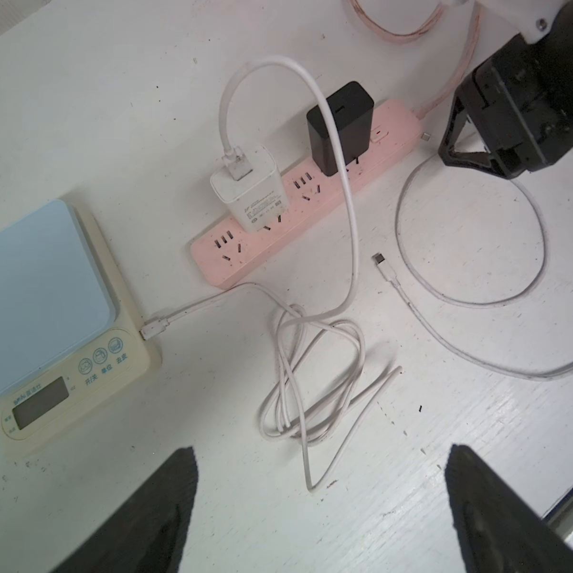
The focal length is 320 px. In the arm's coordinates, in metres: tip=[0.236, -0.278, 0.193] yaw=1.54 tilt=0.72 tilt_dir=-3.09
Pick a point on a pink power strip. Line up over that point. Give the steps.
Pink power strip: at (226, 253)
Spot straight below the gripper: (337, 402)
Gap right in the picture ≈ -0.093 m
Gap up in the picture ≈ 0.114 m
Picture right, in the arm's axes = (cos(yaw), sin(yaw)) = (cos(1.54), sin(1.54)) = (0.031, 1.000)
Picture up, in the arm's axes = (-sin(yaw), cos(yaw)) = (-1.000, 0.031)
Move = gap right × picture right + gap up × picture up = -0.093 × (0.031, 1.000) + 0.114 × (-1.000, 0.031) = (-0.117, -0.089) m
Target = tip + move = (0.236, -0.278) + (-0.117, -0.089) = (0.119, -0.367) m
Distance to move = √((-0.117)² + (-0.089)²) = 0.147 m
Lined up before moving (within 0.02 m)? 0.147 ≥ 0.02, so no
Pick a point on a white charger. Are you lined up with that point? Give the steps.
White charger: at (249, 190)
Spot straight below the gripper: (337, 402)
Gap right in the picture ≈ -0.057 m
Gap up in the picture ≈ 0.137 m
Picture right, in the arm's axes = (cos(yaw), sin(yaw)) = (cos(1.54), sin(1.54)) = (0.031, 1.000)
Picture up, in the arm's axes = (-sin(yaw), cos(yaw)) = (-1.000, 0.031)
Move = gap right × picture right + gap up × picture up = -0.057 × (0.031, 1.000) + 0.137 × (-1.000, 0.031) = (-0.139, -0.053) m
Target = tip + move = (0.236, -0.278) + (-0.139, -0.053) = (0.097, -0.331) m
Distance to move = √((-0.139)² + (-0.053)²) = 0.149 m
Lined up (within 0.02 m)? 0.149 ≥ 0.02, so no
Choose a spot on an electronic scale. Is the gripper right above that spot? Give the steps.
Electronic scale: at (24, 297)
Spot straight below the gripper: (337, 402)
Gap right in the picture ≈ -0.263 m
Gap up in the picture ≈ 0.080 m
Picture right, in the arm's axes = (cos(yaw), sin(yaw)) = (cos(1.54), sin(1.54)) = (0.031, 1.000)
Picture up, in the arm's axes = (-sin(yaw), cos(yaw)) = (-1.000, 0.031)
Move = gap right × picture right + gap up × picture up = -0.263 × (0.031, 1.000) + 0.080 × (-1.000, 0.031) = (-0.088, -0.261) m
Target = tip + move = (0.236, -0.278) + (-0.088, -0.261) = (0.148, -0.539) m
Distance to move = √((-0.088)² + (-0.261)²) = 0.275 m
Lined up (within 0.02 m)? 0.275 ≥ 0.02, so no
